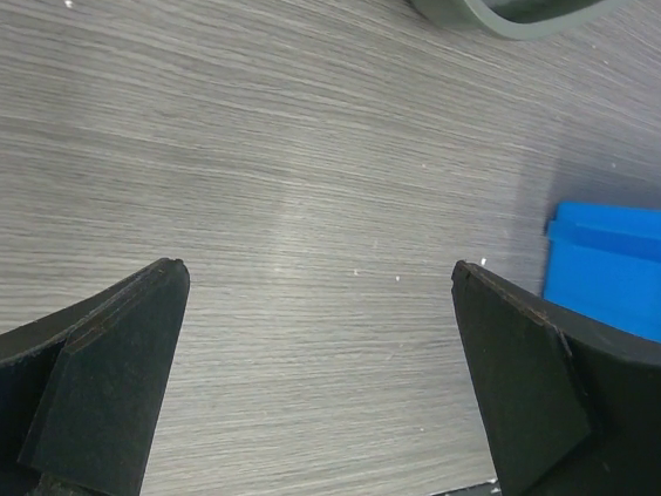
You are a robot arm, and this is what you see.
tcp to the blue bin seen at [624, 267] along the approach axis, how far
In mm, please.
approx. 96 mm

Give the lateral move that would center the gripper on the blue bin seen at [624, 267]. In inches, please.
right 8.4 in

